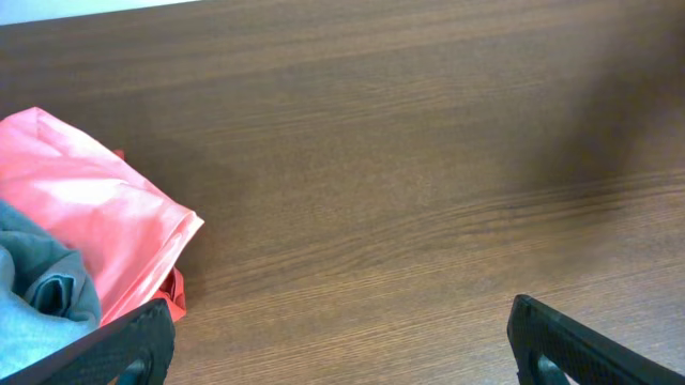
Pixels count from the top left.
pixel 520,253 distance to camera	35.4 cm
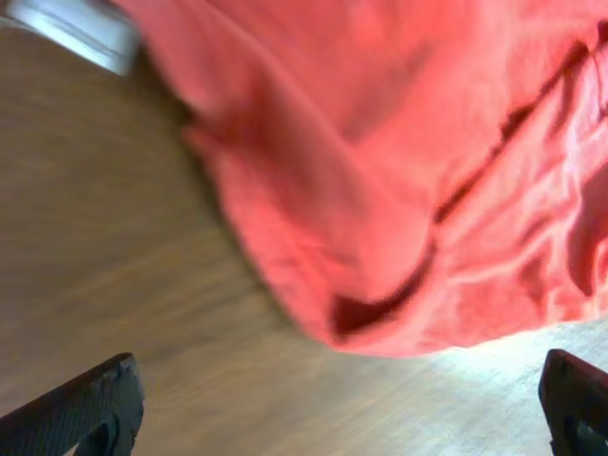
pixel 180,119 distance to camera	16.9 cm
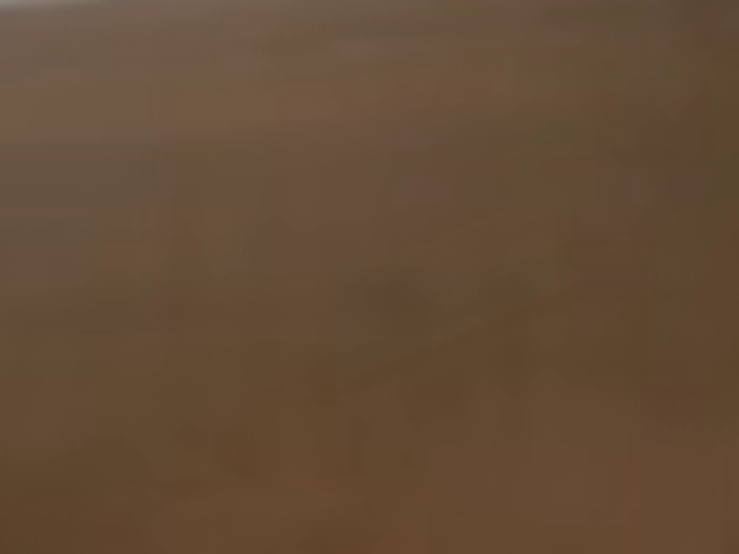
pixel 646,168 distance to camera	47.5 cm
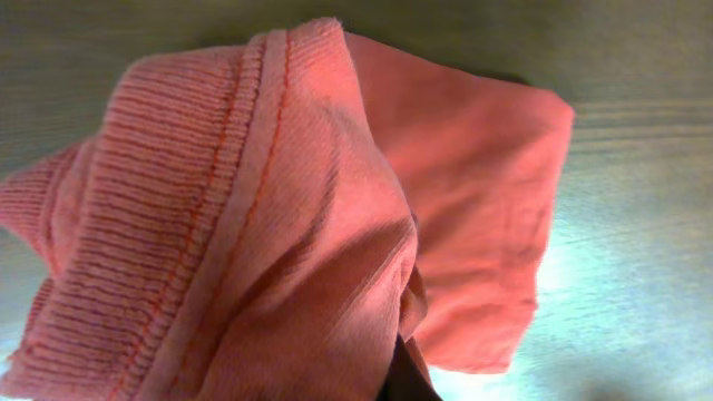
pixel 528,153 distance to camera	22.5 cm
